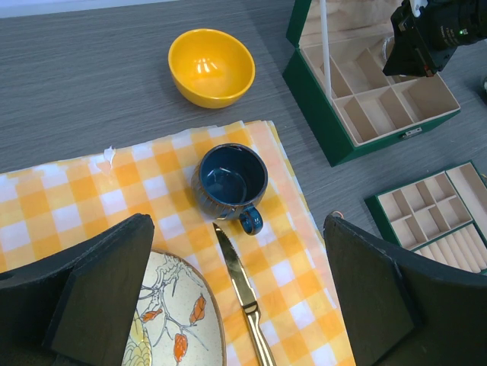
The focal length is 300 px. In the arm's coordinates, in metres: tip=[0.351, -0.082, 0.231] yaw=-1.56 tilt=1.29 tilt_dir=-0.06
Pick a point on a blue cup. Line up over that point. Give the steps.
Blue cup: pixel (229, 181)
Spot straight below the gripper: (199, 270)
Error right in the image ~ 0.034 m
Error up in the image ~ 0.114 m
Image right, in the arm's axes = (cos(yaw), sin(yaw)) = (cos(-1.56), sin(-1.56)) = (0.011, -1.000)
Image up, in the arm's axes = (-sin(yaw), cos(yaw)) = (1.000, 0.011)
Move = error right * image right + error up * image up = 0.034 * (0.011, -1.000) + 0.114 * (1.000, 0.011) = (0.114, -0.033) m
Goal = tip + move = (0.351, -0.082) + (0.114, -0.033) = (0.465, -0.115) m
Distance to move = sqrt(0.114**2 + (-0.033)**2) = 0.119 m
Lined up before the move (within 0.02 m)? 0.119 >= 0.02, so no
